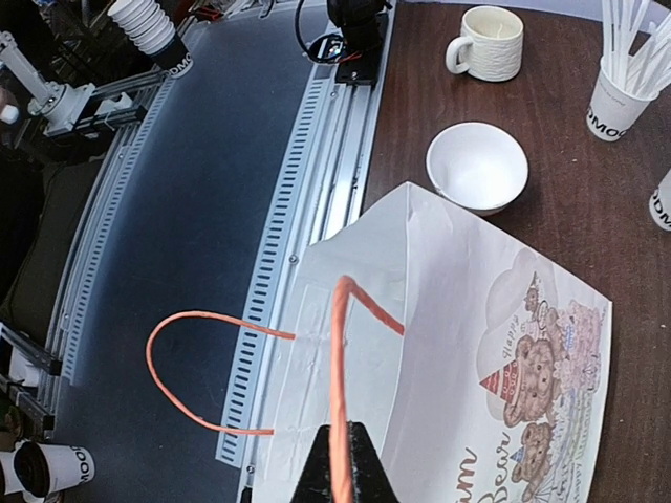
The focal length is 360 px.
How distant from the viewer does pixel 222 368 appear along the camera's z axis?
1.391ft

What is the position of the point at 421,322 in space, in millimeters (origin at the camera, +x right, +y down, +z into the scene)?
(36, 33, 155)

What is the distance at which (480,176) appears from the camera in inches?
16.34

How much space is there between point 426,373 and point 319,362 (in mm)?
121

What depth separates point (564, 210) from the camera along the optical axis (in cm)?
38.9

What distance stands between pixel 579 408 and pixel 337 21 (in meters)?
0.579

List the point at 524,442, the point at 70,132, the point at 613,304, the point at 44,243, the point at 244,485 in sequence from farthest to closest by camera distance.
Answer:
1. the point at 70,132
2. the point at 44,243
3. the point at 244,485
4. the point at 613,304
5. the point at 524,442

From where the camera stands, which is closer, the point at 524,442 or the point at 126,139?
the point at 524,442

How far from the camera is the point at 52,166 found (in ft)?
2.291

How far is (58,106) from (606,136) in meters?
1.167

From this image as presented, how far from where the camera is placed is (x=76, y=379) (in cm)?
47.4

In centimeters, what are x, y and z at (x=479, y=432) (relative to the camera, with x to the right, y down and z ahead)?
(7.5, 10.0, 16.6)

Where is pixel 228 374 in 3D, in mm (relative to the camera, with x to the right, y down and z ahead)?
(-144, 160, 420)

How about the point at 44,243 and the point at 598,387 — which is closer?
the point at 598,387

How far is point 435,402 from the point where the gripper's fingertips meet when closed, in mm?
77

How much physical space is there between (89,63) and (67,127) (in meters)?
2.450

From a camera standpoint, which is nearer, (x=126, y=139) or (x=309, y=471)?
(x=309, y=471)

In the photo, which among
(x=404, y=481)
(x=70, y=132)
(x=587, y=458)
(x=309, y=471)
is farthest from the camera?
(x=70, y=132)

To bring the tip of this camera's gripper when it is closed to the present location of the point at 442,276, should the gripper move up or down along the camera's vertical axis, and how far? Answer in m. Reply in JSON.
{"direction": "up", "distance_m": 0.042}

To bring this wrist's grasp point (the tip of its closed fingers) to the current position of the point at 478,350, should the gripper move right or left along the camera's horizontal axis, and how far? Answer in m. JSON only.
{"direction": "right", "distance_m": 0.071}

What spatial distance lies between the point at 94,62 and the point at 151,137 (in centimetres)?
268.6

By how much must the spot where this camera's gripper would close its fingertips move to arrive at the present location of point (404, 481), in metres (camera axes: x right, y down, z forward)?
(0.027, 0.052, 0.046)

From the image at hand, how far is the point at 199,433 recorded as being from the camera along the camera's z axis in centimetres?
40.1

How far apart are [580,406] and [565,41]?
597 mm

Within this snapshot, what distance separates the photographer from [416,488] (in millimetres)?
141

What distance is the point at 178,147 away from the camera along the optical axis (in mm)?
578

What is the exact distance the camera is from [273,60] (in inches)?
23.56
